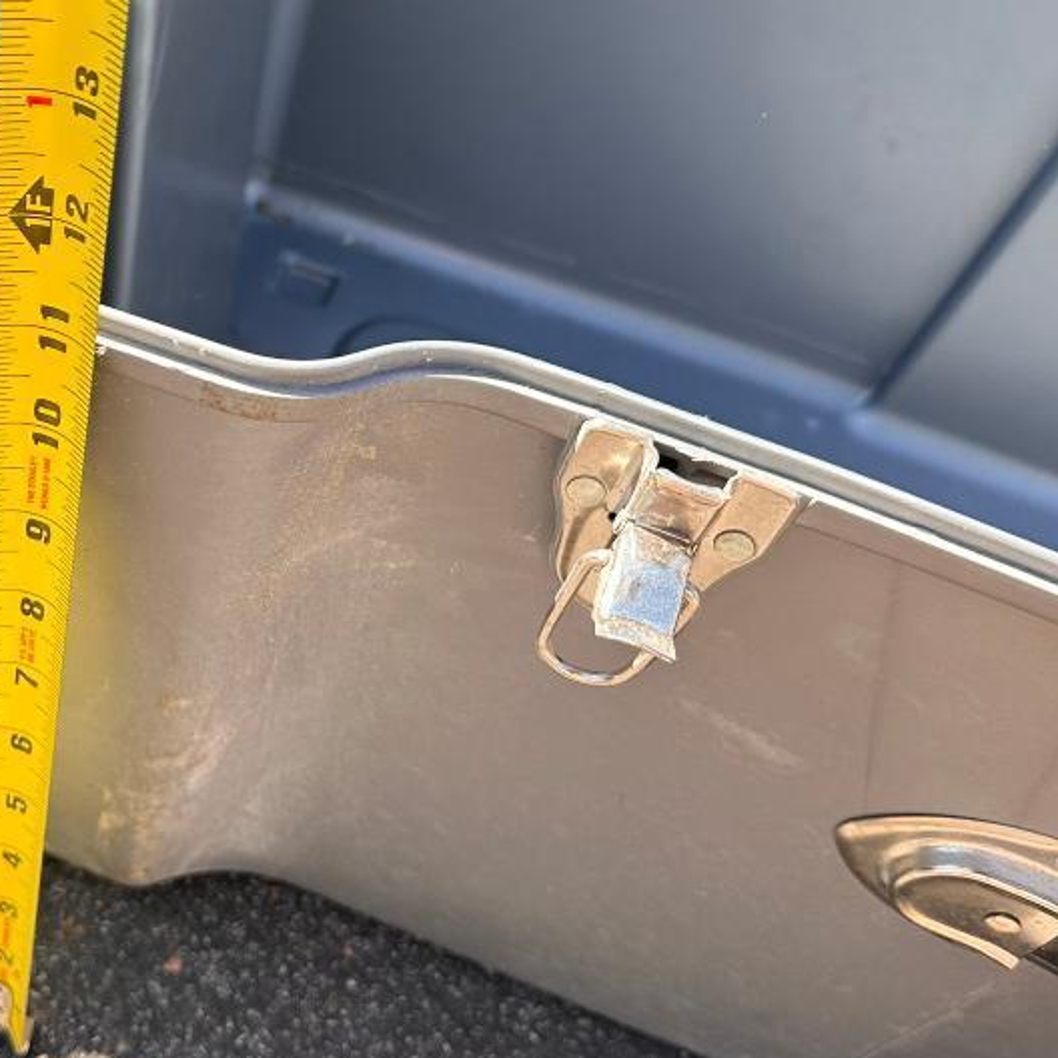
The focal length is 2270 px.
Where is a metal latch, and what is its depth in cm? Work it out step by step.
Location: (648, 542)
Edge pixels: (546, 664), (714, 465)
Size in pixels = √((714 − 546)² + (664 − 465)²) = 260 px
Actual size ≈ 6.6 cm
Depth = focal length × actual size ÷ size in pixels = 2270 × 6.6 ÷ 260 = 57.6 cm
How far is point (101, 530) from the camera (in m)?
0.655
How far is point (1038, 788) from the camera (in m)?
0.618
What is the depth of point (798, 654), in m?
0.615
